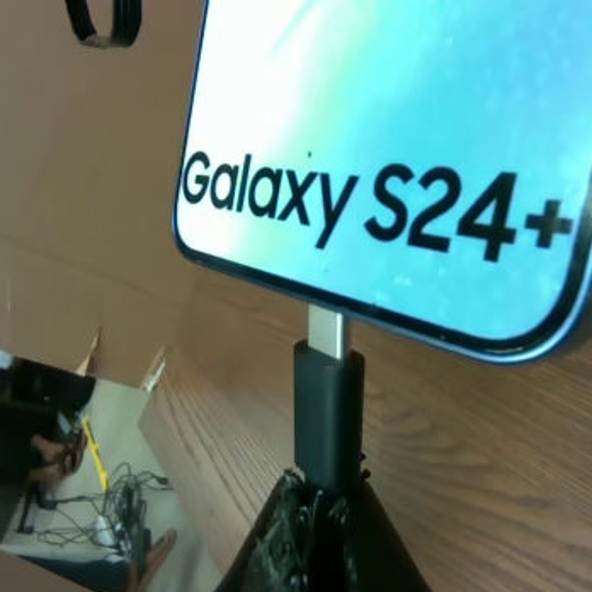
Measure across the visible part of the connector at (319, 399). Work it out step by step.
Physical span ≈ 1.1 cm
Opposite edges: (295, 399), (363, 399)
Apparent span = 363 - 295 = 68 px
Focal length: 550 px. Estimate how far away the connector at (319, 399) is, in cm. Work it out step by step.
Distance = focal length · physical span / apparent span = 550 · 1.1 / 68 = 8.9 cm
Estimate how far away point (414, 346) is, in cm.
49.4
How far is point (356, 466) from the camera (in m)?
0.09
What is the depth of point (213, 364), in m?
0.76
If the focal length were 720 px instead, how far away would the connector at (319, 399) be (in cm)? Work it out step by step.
Distance = focal length · physical span / apparent span = 720 · 1.1 / 68 = 11.6 cm
